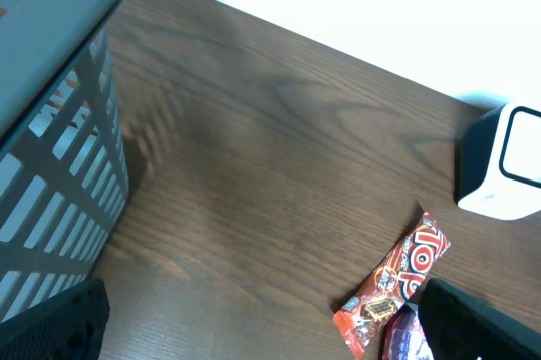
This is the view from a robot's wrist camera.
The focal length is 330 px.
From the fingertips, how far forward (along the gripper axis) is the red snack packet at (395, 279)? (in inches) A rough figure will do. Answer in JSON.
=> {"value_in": 8}
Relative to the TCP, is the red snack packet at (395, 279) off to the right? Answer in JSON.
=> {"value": true}
